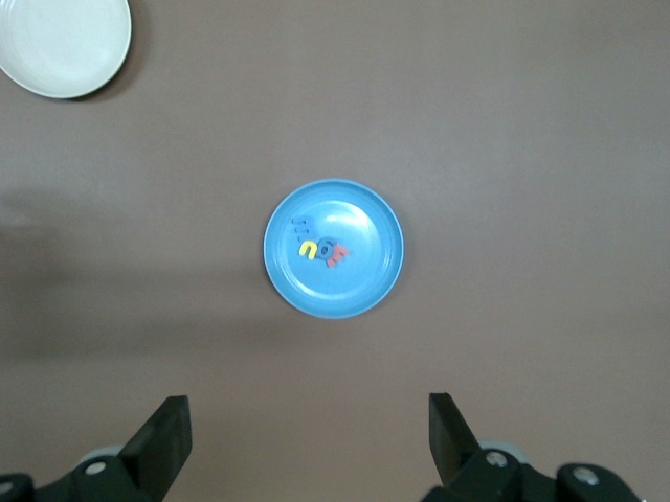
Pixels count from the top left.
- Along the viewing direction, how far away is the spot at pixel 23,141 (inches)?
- 22.7 in.
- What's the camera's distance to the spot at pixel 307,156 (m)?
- I'd say 0.584 m.
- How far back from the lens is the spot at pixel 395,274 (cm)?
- Roughly 57.7 cm from the viewpoint.
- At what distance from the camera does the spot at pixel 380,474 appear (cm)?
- It's about 62.8 cm away.
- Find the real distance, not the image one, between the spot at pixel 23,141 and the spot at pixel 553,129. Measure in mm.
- 765 mm or so.
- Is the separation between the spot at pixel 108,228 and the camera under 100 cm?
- Yes.
